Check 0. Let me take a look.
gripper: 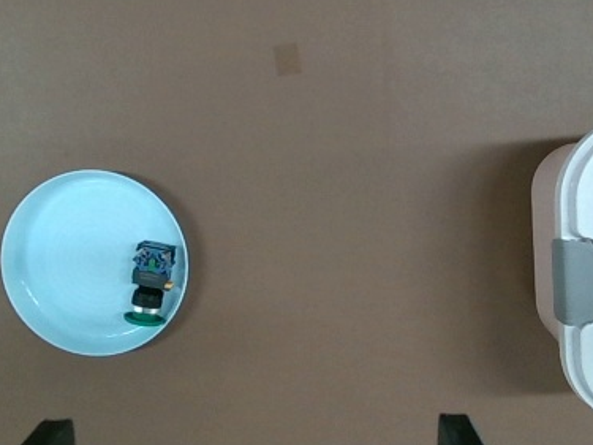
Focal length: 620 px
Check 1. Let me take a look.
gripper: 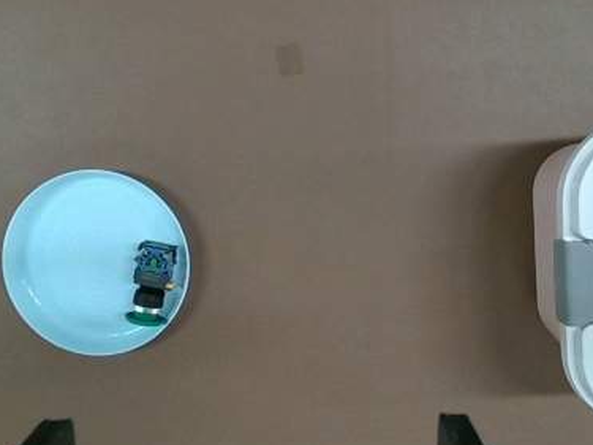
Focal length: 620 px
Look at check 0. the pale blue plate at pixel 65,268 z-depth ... 613mm.
